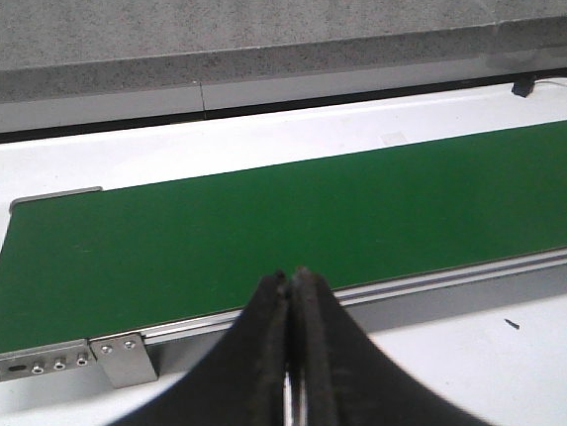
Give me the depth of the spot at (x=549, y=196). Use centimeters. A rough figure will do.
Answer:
That's 42cm.
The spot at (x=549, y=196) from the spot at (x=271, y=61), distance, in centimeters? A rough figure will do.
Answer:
Best guess: 33cm.
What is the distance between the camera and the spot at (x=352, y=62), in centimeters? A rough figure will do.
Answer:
Roughly 59cm.
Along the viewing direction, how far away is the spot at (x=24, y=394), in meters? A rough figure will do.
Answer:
The depth is 0.38m.
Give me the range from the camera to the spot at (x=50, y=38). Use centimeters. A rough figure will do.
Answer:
I'd say 58cm.
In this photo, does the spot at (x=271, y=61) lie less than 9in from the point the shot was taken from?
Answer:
Nope
